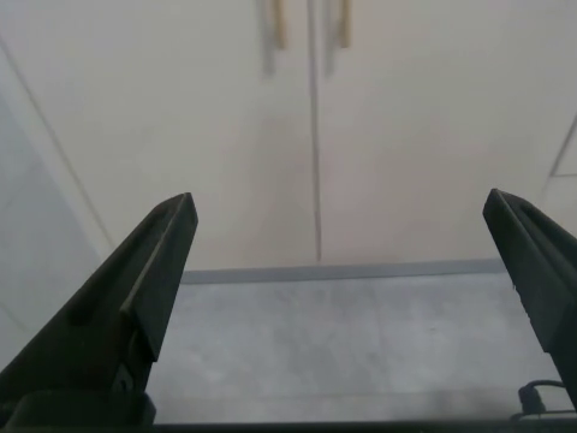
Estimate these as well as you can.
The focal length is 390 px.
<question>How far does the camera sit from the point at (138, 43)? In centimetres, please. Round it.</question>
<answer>51 centimetres</answer>
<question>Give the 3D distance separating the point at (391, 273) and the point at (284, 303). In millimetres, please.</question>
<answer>256 millimetres</answer>
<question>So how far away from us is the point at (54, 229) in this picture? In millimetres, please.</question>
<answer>661 millimetres</answer>
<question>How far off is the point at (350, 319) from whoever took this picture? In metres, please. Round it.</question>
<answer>0.82 metres</answer>
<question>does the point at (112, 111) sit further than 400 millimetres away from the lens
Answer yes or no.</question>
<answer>Yes</answer>
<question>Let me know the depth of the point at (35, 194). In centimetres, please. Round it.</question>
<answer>62 centimetres</answer>
